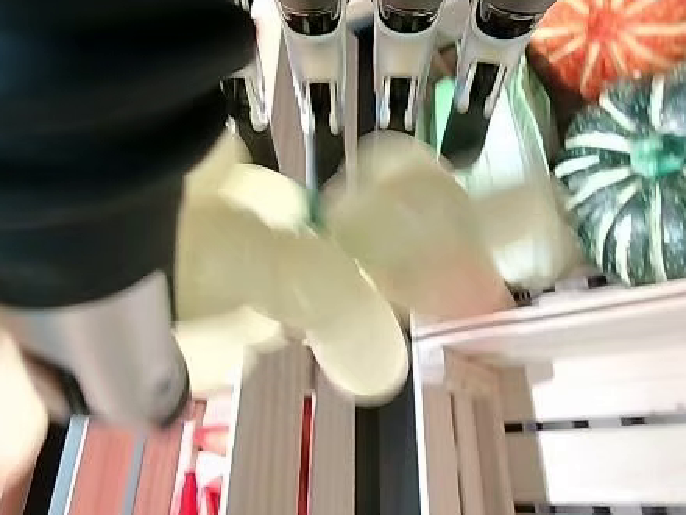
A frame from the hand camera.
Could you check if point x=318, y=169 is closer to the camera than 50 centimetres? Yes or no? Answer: yes
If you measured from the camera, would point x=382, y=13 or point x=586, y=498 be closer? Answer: point x=382, y=13
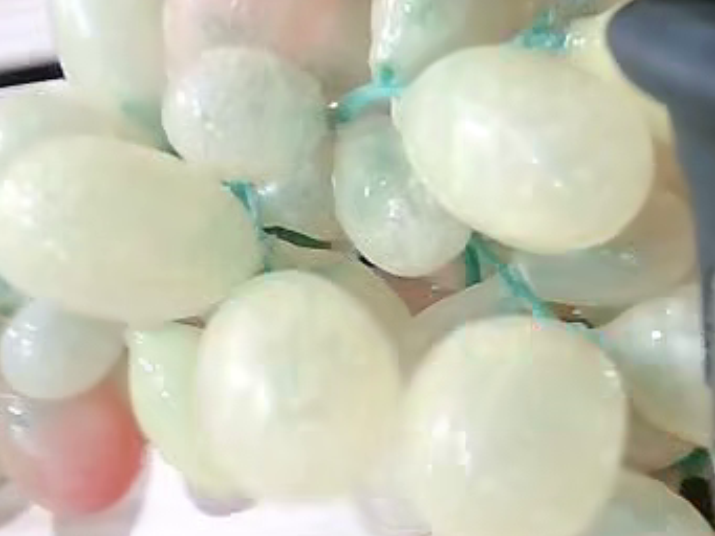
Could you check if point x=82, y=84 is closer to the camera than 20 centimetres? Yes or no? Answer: yes
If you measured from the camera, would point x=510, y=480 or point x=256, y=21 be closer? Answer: point x=510, y=480
